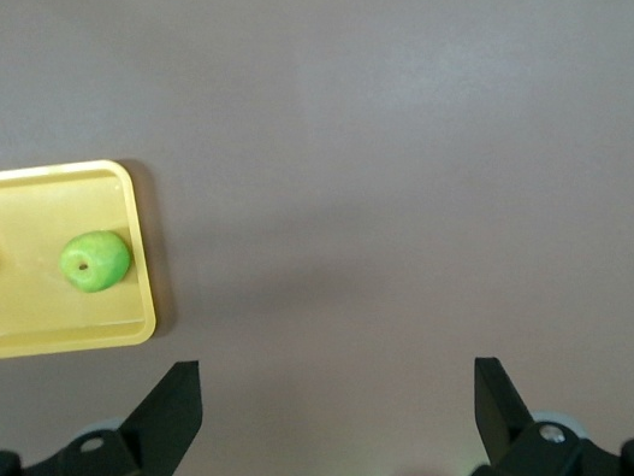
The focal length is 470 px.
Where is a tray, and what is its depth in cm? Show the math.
Position in the image: (37, 207)
Edge pixels: (50, 165), (69, 350)
Size in pixels = sqrt((69 - 50)^2 + (350 - 165)^2) = 186 px
Actual size ≈ 26.3 cm
Depth = focal length * actual size / size in pixels = 470 * 26.3 / 186 = 66.5 cm
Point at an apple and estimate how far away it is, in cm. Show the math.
Position in the image: (94, 262)
Edge pixels: (79, 236), (111, 285)
Size in pixels = sqrt((111 - 79)^2 + (285 - 236)^2) = 59 px
Actual size ≈ 7.7 cm
Depth = focal length * actual size / size in pixels = 470 * 7.7 / 59 = 61.3 cm
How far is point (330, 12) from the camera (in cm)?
61.9
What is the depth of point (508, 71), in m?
0.62
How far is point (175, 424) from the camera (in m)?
0.13
